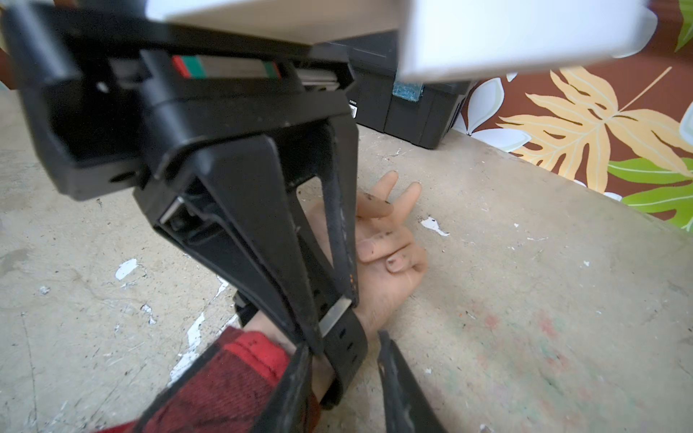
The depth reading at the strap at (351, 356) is 11cm.
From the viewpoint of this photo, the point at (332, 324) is 10cm away.
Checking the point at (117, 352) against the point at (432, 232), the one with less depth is the point at (117, 352).
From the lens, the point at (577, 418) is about 15cm away.
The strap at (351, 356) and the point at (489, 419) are 10cm apart.
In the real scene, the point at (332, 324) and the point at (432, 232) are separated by 19cm, point to point.
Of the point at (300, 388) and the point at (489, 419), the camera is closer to the point at (300, 388).
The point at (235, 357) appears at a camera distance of 9cm.
